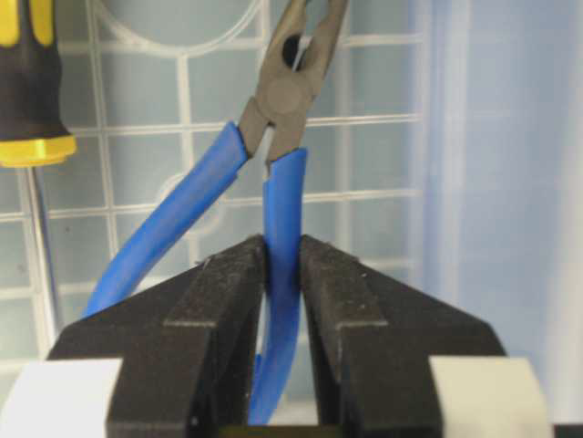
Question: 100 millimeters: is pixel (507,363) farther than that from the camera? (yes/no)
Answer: no

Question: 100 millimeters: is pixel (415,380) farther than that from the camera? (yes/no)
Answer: no

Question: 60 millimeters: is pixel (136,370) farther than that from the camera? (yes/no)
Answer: yes

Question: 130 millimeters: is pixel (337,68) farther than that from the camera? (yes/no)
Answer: yes

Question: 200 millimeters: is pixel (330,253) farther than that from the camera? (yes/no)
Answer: no

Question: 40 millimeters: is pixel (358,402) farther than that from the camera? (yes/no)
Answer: yes

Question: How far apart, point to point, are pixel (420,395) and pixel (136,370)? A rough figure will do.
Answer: 37 millimeters

